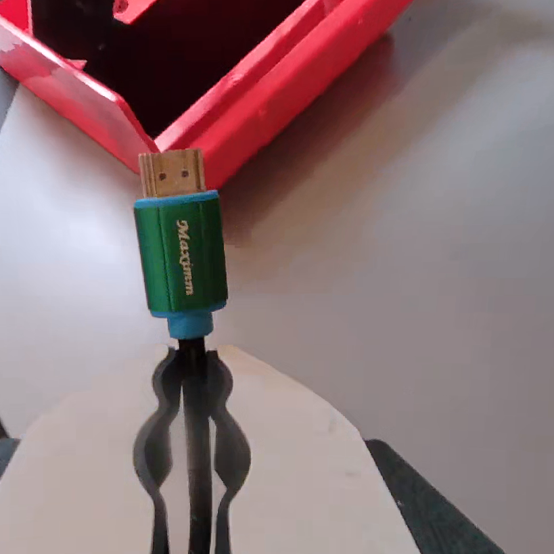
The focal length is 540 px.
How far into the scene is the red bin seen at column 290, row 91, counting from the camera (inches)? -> 13.3 inches
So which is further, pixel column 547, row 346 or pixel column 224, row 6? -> pixel column 224, row 6
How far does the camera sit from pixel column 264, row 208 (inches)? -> 14.1 inches
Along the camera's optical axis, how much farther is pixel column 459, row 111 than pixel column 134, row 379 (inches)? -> 10.5 inches
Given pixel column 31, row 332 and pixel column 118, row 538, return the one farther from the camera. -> pixel column 31, row 332
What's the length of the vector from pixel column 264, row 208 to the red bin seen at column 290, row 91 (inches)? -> 2.6 inches
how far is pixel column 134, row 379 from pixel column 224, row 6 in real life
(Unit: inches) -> 12.7 inches
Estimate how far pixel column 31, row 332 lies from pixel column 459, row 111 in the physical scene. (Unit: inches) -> 11.6 inches
